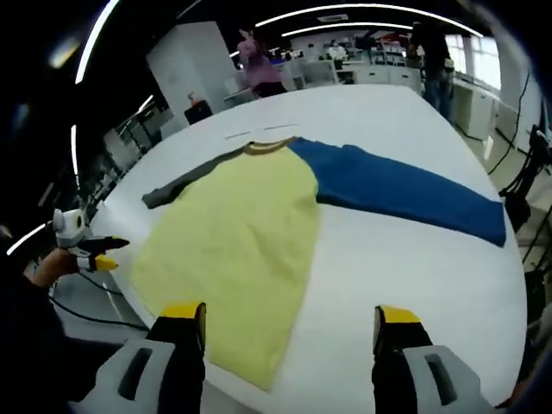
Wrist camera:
[INFO] the spot at column 281, row 168 camera depth: 32.4 centimeters
[INFO] distance camera to the spot at column 175, row 126: 152.0 centimeters
[INFO] the spot at column 329, row 256/the spot at column 267, row 373 closer to camera: the spot at column 267, row 373
[INFO] spatial distance the spot at column 281, row 168 to the spot at column 156, row 292: 30.8 centimeters
[INFO] the spot at column 267, row 373 distance from the spot at column 329, row 256: 13.8 centimeters
[INFO] the spot at column 285, row 333 distance to camera: 15.1 centimeters
[INFO] lens-to-spot at column 156, row 292 distance: 22.4 centimeters
[INFO] spatial distance the spot at column 175, row 126 to the spot at column 285, row 333: 215.2 centimeters
